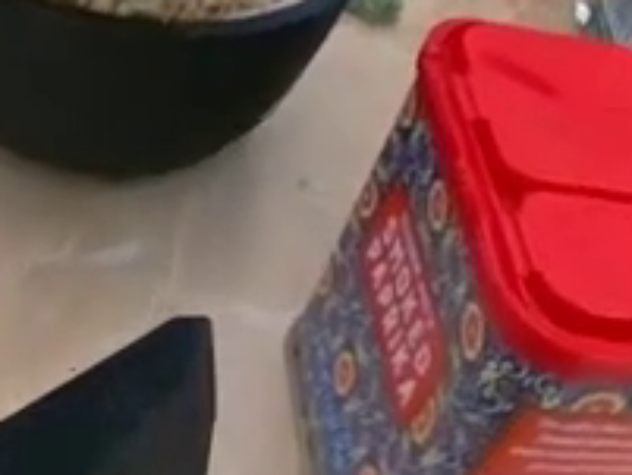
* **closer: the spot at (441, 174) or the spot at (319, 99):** spot at (441, 174)
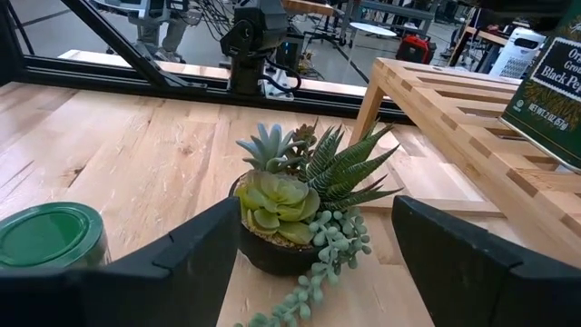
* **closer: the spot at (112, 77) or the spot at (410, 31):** spot at (112, 77)
